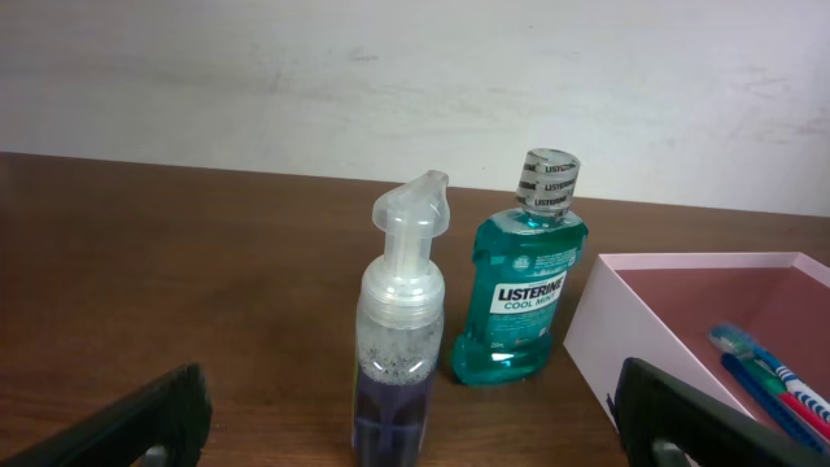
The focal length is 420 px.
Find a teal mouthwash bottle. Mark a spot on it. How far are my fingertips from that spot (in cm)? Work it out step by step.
Where the fingertips would meet: at (412, 383), depth ~ 9.5 cm
Teal mouthwash bottle: at (532, 235), depth ~ 24.6 cm
Forward = object depth - fingertip depth = 24.6 - 9.5 = 15.1 cm
Right of the fingertips ~ 6.8 cm
Down from the fingertips ~ -3.3 cm
Straight-line distance = sqrt(forward**2 + right**2 + down**2) = sqrt(15.1**2 + 6.8**2 + (-3.3)**2) = 16.9 cm
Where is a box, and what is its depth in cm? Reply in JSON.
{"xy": [662, 296], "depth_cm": 33.0}
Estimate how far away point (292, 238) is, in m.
0.467
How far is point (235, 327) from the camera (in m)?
0.341
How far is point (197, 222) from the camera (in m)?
0.478
